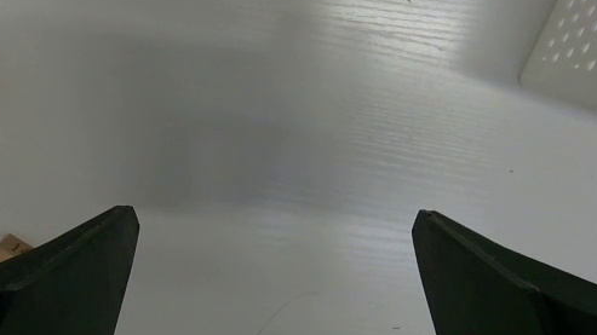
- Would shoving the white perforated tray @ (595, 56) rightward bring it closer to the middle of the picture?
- No.
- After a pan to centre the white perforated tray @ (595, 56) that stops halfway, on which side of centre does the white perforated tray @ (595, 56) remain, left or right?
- Right.
